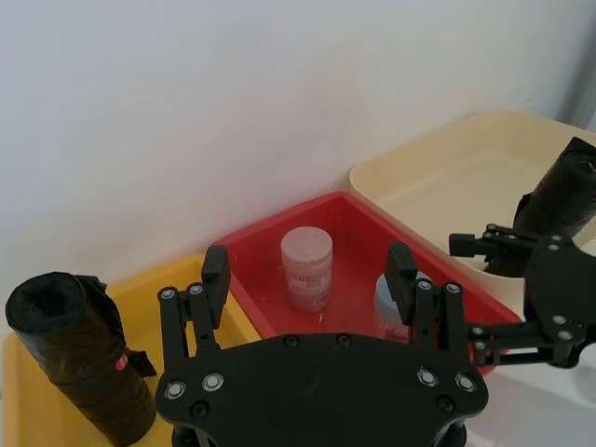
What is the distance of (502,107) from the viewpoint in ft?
2.048

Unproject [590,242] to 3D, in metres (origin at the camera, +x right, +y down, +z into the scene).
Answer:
(0.314, 0.019, 0.387)

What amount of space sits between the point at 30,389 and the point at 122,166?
192mm

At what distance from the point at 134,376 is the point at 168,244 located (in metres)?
0.133

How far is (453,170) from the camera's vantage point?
1.982ft

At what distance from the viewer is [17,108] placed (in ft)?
0.793

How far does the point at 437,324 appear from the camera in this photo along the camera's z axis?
0.457ft

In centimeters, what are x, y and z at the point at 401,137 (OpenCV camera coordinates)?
(14.7, -12.3, 51.3)

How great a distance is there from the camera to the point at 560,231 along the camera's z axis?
12.05 inches

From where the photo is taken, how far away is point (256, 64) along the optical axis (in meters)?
0.334

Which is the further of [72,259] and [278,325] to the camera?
[278,325]

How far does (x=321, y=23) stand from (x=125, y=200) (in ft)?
0.817

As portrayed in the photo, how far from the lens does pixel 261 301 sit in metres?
0.404

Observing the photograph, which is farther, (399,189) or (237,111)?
(399,189)

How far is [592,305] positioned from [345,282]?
261 millimetres

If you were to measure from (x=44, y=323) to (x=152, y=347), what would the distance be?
173 millimetres

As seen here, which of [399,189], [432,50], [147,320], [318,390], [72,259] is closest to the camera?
[318,390]

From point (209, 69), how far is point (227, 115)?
0.044 metres

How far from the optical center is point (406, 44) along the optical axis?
1.413 ft

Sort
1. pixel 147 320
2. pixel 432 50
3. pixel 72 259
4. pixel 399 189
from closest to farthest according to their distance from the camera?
pixel 72 259 < pixel 147 320 < pixel 432 50 < pixel 399 189

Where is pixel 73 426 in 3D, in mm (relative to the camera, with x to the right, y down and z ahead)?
(-186, 168, 302)

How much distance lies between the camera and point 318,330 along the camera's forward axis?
1.237ft
